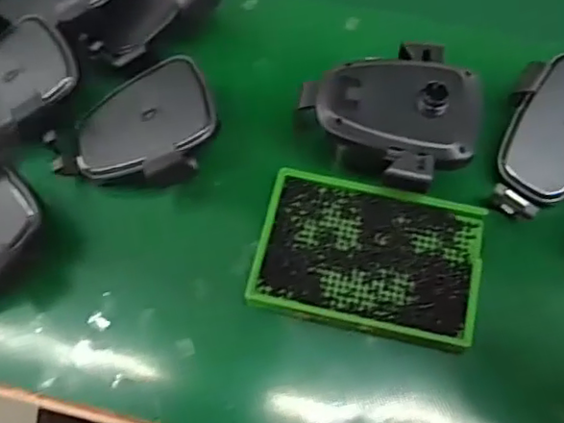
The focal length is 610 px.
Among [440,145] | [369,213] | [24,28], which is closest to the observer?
[440,145]

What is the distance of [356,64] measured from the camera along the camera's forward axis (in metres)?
0.381

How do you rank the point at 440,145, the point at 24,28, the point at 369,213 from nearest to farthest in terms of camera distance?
1. the point at 440,145
2. the point at 369,213
3. the point at 24,28

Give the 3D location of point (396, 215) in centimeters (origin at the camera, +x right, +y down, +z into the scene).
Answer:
(7.5, 0.3, 39.4)

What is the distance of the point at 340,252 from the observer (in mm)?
387

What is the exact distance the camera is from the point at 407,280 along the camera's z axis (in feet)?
1.233

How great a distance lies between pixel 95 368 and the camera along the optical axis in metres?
0.382

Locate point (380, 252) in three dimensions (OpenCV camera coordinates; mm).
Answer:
(63, 26, 386)

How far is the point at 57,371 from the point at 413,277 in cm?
22.8

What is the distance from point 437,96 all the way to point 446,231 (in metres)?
0.089

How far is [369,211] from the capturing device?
1.293ft

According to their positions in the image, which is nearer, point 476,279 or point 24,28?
point 476,279

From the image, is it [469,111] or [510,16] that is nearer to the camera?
[469,111]

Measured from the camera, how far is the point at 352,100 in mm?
367

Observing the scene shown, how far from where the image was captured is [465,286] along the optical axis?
0.370m

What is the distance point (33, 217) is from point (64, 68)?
0.354 ft

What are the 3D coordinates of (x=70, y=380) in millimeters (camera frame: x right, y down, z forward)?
(-129, 104, 379)

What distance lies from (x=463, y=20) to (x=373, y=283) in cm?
24.9

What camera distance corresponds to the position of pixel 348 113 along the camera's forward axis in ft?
1.204

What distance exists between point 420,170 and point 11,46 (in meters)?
0.294

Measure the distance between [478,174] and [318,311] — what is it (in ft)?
0.516

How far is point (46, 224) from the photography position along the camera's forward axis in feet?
1.419
